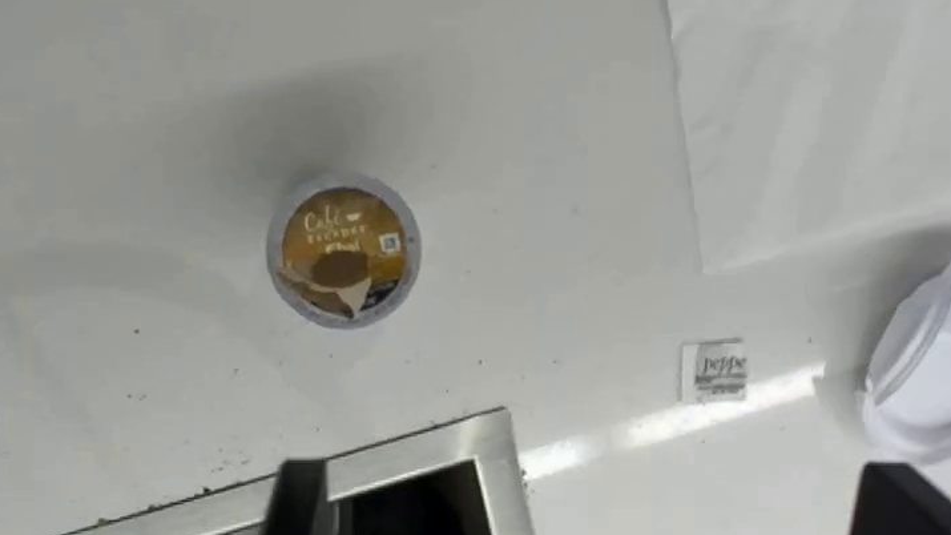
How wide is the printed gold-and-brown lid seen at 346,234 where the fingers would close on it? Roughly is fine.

Looks like 5 centimetres.

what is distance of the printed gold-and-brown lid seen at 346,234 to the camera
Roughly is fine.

Depth: 31 centimetres.

